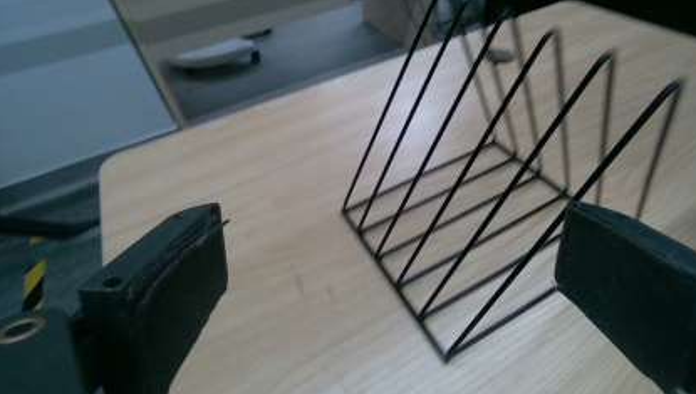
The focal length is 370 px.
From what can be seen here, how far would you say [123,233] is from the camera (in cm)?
35.6

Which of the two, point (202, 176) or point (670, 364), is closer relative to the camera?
point (670, 364)

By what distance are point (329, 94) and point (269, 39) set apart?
1.751m

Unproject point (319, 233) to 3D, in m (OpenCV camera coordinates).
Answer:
(-0.026, 0.034, 0.335)

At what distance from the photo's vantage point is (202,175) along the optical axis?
1.326 feet

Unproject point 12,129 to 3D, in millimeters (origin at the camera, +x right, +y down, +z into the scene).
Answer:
(-1055, -211, 1146)

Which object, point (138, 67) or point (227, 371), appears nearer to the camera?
point (227, 371)

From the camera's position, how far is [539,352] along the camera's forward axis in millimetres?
249

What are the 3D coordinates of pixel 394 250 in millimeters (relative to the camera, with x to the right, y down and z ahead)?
(41, 46, 315)

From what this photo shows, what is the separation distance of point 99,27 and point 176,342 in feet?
4.441

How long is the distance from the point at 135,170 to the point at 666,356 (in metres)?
0.472

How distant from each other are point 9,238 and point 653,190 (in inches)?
65.51

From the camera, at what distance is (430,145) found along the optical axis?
0.407m

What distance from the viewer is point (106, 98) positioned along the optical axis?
47.86 inches

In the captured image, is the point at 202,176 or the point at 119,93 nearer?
the point at 202,176

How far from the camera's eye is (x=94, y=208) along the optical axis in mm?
1275

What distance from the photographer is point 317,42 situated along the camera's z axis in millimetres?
1943

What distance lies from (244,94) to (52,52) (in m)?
0.703

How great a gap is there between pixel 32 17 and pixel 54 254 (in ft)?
2.276

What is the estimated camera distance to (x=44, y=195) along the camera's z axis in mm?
1310

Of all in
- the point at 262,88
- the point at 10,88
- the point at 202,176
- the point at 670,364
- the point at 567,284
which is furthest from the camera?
the point at 262,88

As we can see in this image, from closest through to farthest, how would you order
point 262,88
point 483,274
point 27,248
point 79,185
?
point 483,274 → point 27,248 → point 79,185 → point 262,88

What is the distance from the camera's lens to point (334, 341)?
268 millimetres
